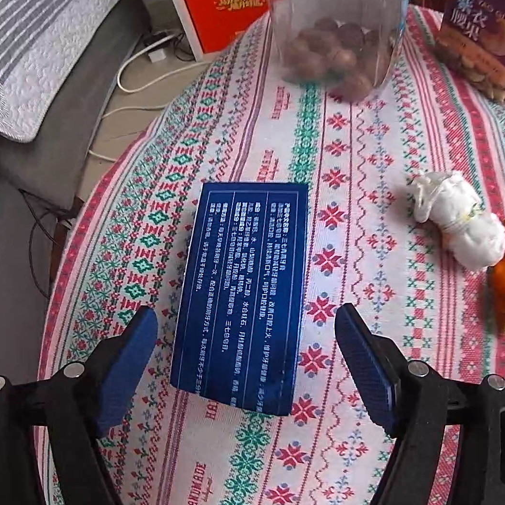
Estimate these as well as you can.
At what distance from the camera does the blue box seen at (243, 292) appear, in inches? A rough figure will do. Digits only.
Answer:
5
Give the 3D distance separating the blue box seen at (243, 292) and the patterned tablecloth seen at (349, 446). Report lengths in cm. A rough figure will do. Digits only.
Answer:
11
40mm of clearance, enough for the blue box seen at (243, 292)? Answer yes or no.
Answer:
no
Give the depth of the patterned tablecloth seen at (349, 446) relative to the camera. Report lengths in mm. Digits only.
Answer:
123
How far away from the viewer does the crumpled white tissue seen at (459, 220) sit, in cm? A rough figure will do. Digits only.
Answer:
13
